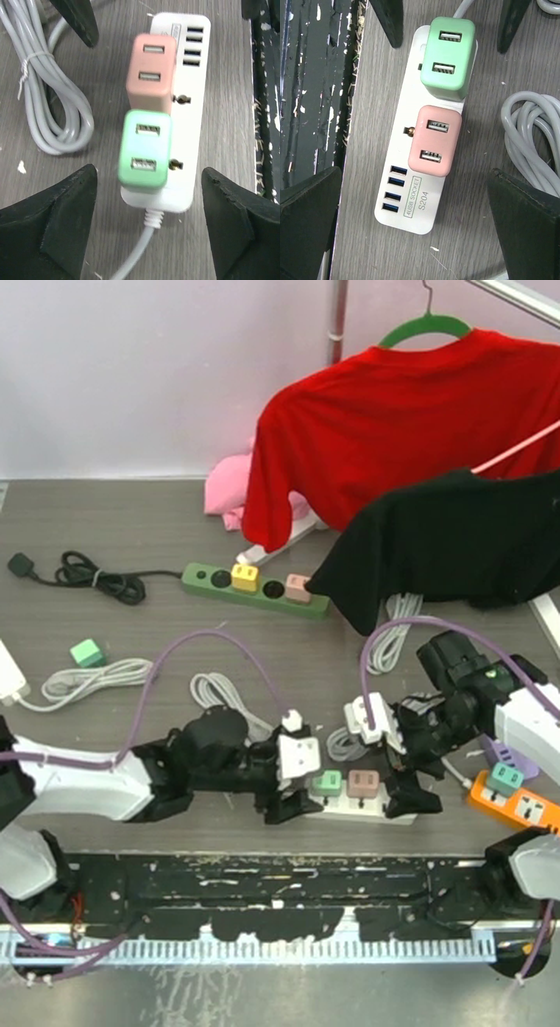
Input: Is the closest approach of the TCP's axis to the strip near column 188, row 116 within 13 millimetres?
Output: no
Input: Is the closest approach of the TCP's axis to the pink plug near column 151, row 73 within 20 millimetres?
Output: no
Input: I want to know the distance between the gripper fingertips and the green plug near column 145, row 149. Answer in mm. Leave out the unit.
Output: 26
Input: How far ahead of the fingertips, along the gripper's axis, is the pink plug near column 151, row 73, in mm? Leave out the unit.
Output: 39
